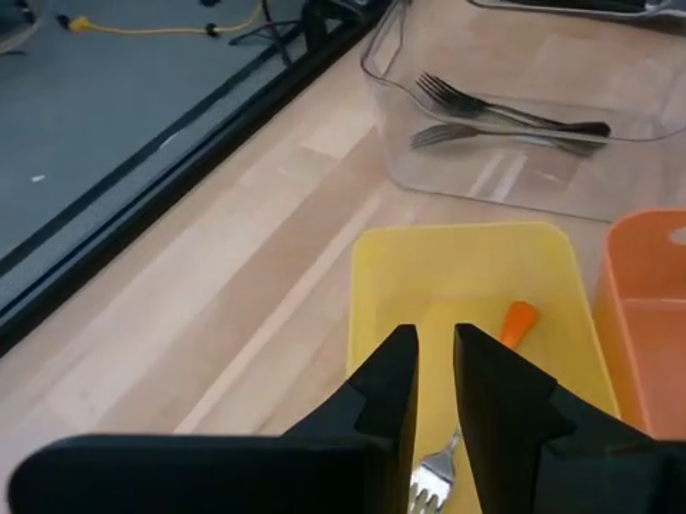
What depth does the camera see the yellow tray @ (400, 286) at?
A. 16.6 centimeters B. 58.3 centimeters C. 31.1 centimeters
C
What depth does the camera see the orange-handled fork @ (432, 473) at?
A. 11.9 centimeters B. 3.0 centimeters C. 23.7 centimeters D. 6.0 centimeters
C
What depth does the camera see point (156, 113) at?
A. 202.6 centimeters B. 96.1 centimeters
A
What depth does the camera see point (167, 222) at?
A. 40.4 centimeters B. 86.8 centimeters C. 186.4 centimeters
A
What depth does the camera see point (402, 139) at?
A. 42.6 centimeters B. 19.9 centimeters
A
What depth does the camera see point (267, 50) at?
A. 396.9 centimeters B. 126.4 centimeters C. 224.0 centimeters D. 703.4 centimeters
C
